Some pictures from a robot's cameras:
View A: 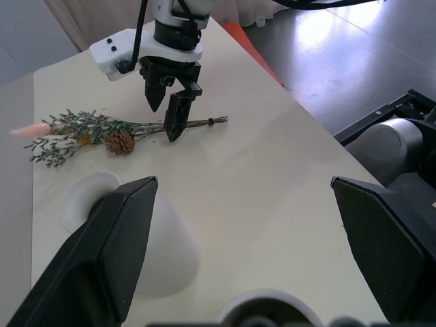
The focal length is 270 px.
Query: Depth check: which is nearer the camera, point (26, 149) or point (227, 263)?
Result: point (227, 263)
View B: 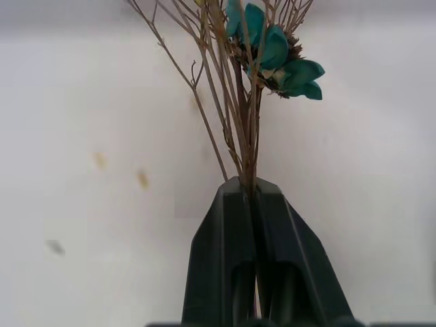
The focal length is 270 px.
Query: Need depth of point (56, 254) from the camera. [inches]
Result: approximately 6.4 inches
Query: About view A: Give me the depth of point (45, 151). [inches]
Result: approximately 16.4 inches
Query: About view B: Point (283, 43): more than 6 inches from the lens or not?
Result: no
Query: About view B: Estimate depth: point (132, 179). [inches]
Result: approximately 7.2 inches
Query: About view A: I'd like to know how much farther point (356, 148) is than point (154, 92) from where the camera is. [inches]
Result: approximately 3.3 inches
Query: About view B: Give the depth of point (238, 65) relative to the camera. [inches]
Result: approximately 4.0 inches
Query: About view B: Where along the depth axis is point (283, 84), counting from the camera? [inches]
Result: approximately 4.0 inches
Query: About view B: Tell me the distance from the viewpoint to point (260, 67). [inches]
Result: approximately 3.9 inches
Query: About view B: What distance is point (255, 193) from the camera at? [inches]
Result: approximately 3.2 inches
